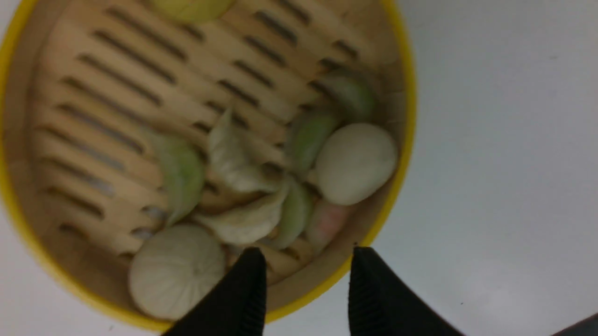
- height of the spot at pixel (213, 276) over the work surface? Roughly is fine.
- 2 inches
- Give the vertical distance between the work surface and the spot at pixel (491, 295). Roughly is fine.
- 0 inches
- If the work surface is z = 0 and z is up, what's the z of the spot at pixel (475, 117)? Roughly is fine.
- 0 inches
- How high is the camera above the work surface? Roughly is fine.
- 11 inches
